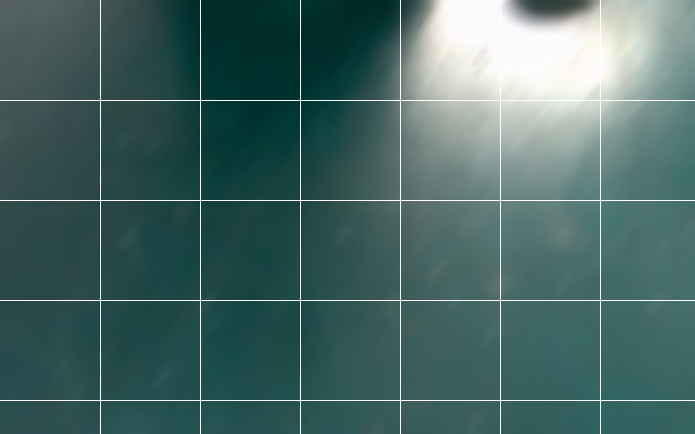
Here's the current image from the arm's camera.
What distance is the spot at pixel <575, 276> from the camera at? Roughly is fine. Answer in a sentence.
The spot at pixel <575, 276> sits 93 mm from the camera.
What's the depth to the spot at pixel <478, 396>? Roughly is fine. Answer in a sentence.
Along the camera's viewing axis, the spot at pixel <478, 396> is 88 mm out.
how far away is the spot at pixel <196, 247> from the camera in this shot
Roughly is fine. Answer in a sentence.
Relative to the camera, the spot at pixel <196, 247> sits at a depth of 87 mm.
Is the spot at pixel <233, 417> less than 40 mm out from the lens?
no
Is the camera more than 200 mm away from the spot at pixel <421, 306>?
no
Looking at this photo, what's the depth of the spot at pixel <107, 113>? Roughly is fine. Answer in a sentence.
The distance between the camera and the spot at pixel <107, 113> comes out to 89 mm.
